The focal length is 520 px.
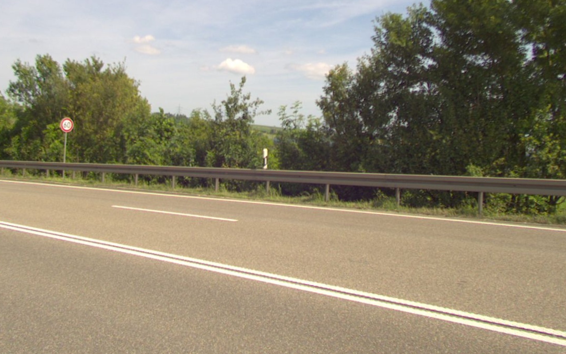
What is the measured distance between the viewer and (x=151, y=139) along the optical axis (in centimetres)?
2223

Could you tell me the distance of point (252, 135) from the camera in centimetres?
2026

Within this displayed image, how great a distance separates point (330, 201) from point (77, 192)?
29.6ft

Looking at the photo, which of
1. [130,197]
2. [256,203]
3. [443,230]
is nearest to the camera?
[443,230]

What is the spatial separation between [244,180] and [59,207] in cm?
519

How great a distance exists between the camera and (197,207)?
13.0m

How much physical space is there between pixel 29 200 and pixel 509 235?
495 inches

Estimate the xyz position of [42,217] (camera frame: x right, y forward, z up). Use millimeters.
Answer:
(-5206, 10969, -857)

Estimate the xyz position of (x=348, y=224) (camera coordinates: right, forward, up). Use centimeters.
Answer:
(122, 1017, -87)

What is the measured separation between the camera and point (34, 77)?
88.2 feet

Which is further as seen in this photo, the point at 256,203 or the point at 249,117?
the point at 249,117

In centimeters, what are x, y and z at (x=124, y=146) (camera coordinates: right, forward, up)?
(-718, 2296, 134)

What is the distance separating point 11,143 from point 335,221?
25.6 meters

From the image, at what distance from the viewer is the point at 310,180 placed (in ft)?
46.0

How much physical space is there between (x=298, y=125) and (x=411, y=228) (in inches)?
309

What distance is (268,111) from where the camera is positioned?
20517 millimetres

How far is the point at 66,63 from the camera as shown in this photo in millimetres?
28572

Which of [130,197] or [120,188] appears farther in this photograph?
[120,188]

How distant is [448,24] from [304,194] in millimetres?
6431

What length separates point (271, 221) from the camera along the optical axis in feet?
34.7

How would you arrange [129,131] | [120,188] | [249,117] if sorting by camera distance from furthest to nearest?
[129,131]
[249,117]
[120,188]

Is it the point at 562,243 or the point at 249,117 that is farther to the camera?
the point at 249,117

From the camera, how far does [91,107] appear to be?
85.0 ft
